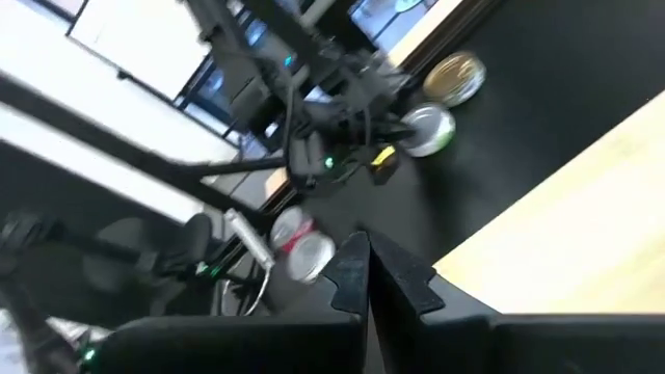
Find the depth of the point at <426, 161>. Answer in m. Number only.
0.52
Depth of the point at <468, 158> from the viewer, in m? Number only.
0.47
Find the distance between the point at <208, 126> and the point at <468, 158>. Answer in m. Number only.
2.99
